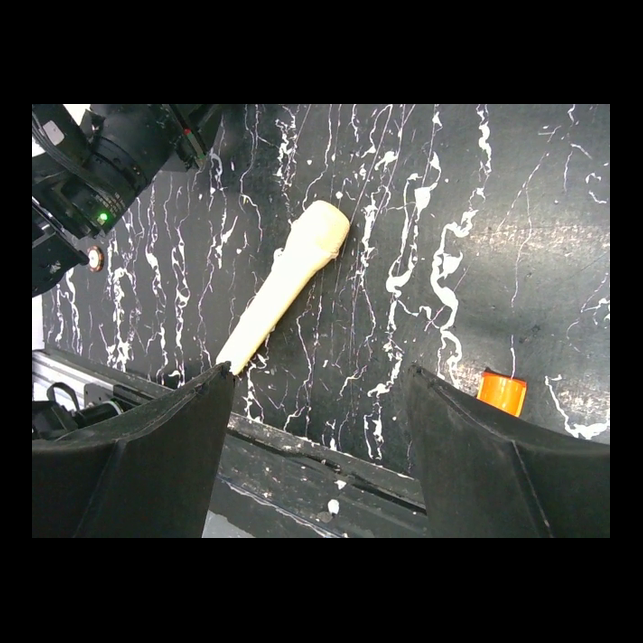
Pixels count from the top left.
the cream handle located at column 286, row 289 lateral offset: 3.3 cm left
